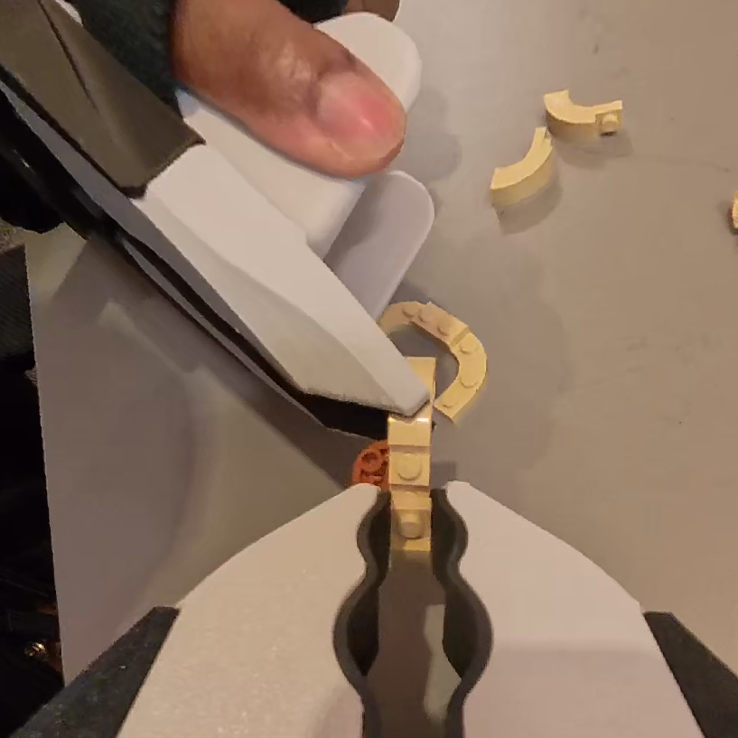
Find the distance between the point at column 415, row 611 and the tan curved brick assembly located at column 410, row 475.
6.1 centimeters
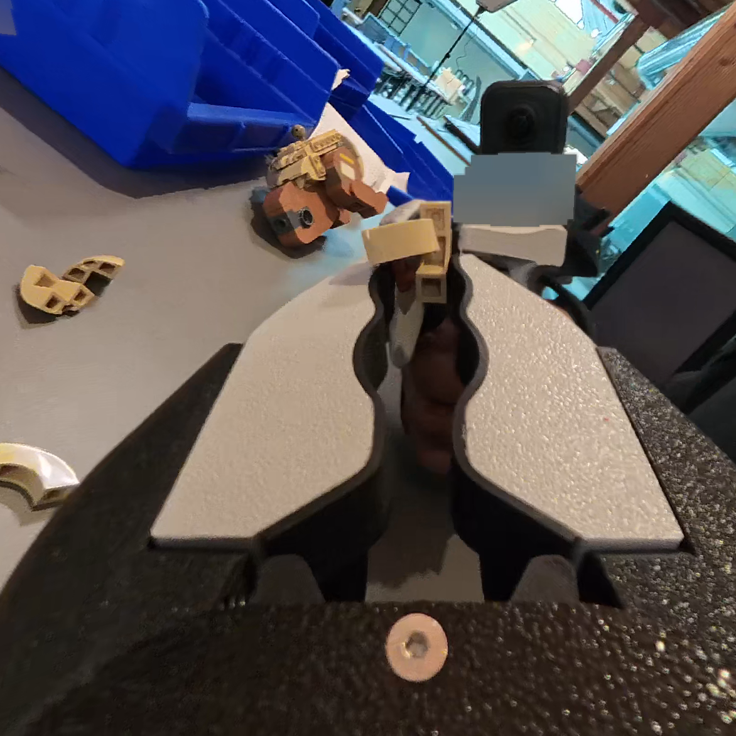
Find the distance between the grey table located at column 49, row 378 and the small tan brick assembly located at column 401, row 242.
13.3 centimeters
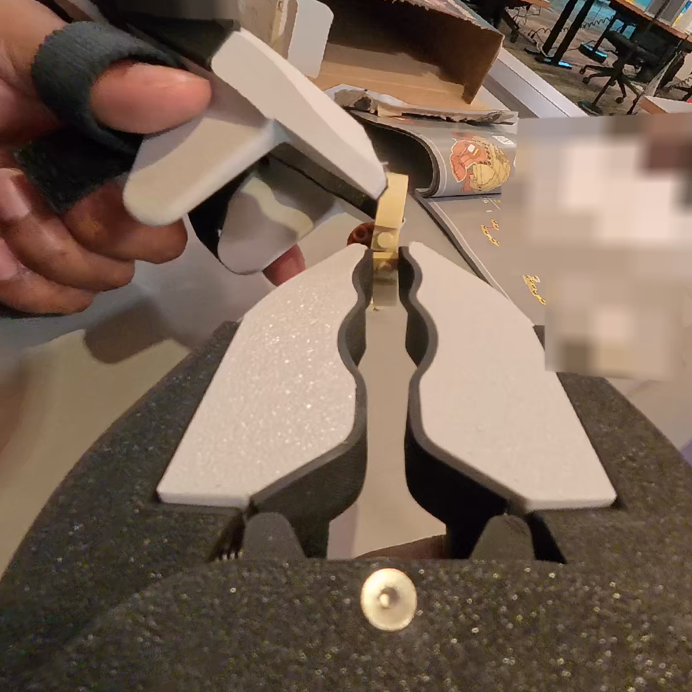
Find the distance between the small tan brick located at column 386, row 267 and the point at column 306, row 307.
4.1 centimeters
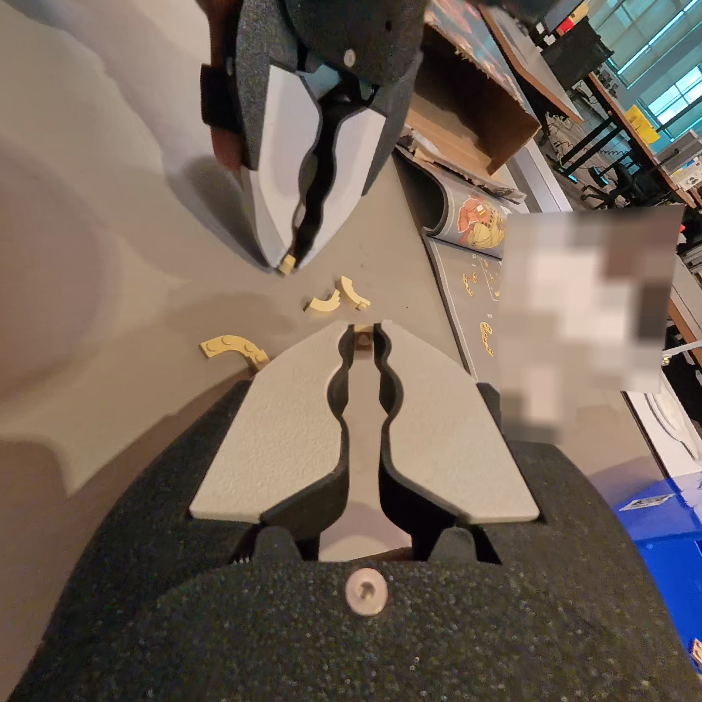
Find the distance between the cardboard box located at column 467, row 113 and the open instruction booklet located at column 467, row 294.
39.6 centimeters
